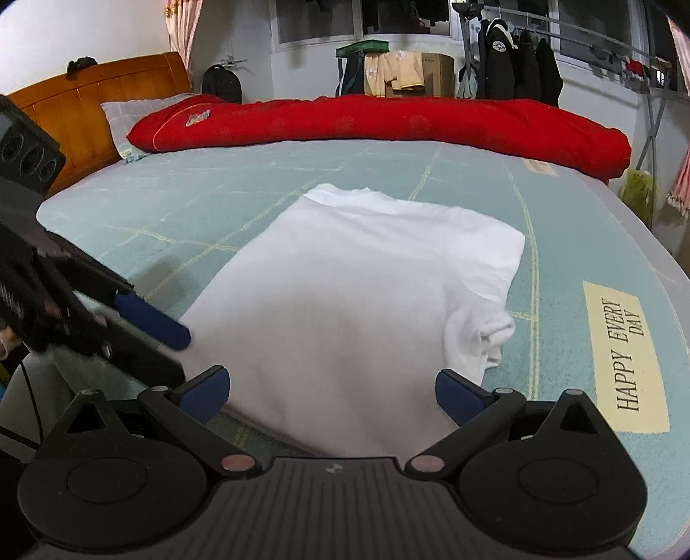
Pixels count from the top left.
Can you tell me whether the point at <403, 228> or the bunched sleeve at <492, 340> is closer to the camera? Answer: bunched sleeve at <492, 340>
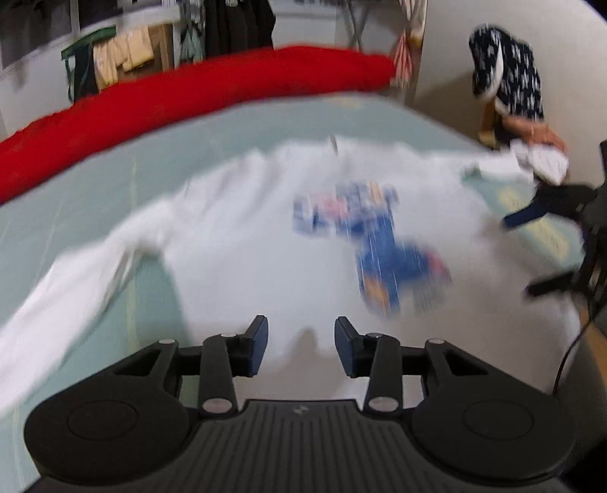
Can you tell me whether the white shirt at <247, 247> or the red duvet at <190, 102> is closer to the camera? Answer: white shirt
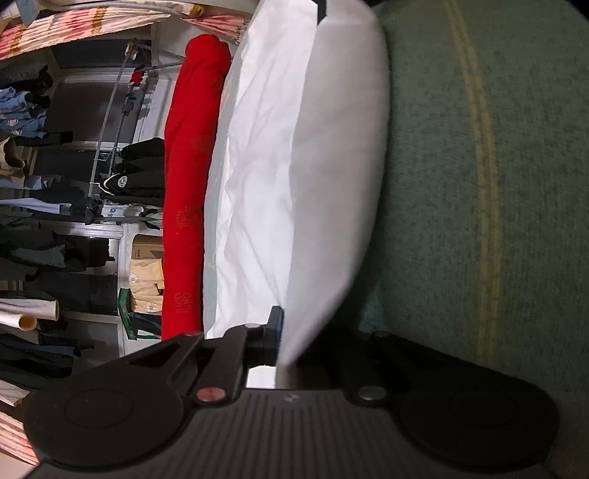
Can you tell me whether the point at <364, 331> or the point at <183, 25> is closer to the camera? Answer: point at <364, 331>
